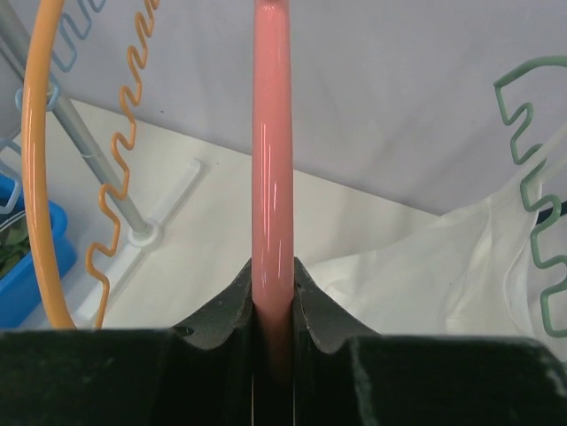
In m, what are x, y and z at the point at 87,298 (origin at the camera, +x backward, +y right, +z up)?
(-0.565, -0.322, -0.136)

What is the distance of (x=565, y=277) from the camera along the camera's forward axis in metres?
0.22

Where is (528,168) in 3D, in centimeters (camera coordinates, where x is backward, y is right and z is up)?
(-27.6, 19.7, 3.8)

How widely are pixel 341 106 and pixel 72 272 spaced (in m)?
0.55

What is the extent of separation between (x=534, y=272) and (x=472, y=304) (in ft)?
0.21

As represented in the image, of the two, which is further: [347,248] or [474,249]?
[347,248]

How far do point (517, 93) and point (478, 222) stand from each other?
10.41 inches

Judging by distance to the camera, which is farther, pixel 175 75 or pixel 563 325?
pixel 175 75

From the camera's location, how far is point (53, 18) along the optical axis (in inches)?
7.35

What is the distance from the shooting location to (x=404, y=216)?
696 millimetres

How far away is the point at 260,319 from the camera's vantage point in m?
0.10

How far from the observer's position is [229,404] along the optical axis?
2.39 inches

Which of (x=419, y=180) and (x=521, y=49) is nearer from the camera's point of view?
(x=521, y=49)

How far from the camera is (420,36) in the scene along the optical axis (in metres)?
0.44

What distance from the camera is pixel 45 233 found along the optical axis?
0.17 meters

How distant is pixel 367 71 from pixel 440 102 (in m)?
0.12

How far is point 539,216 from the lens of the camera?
26.5 cm

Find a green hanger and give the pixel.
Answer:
[532, 177]
